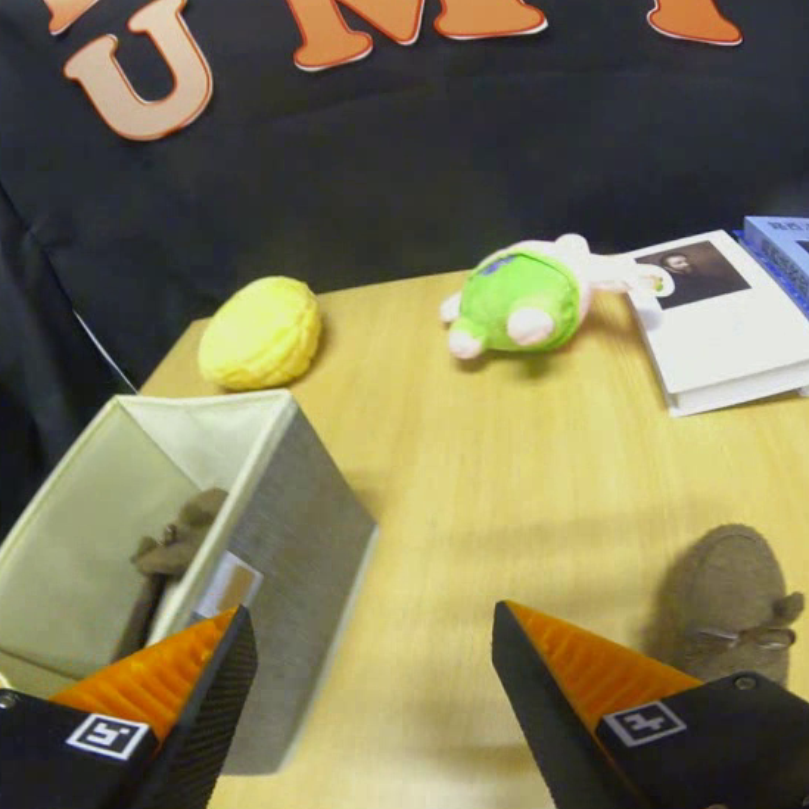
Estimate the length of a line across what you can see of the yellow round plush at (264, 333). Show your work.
Actual size ≈ 14.9 cm
Edge pixels: (197, 343), (321, 325)
Size in the image = sqrt((321 - 197)^2 + (343 - 325)^2) = 125 px
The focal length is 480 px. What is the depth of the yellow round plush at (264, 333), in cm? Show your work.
Distance = focal length * actual size / size in the image = 480 * 14.9 / 125 = 57.2 cm
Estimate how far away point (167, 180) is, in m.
0.686
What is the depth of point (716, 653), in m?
0.175
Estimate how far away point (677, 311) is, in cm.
39.1
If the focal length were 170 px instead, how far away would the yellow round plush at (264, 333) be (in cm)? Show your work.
Distance = focal length * actual size / size in the image = 170 * 14.9 / 125 = 20.3 cm
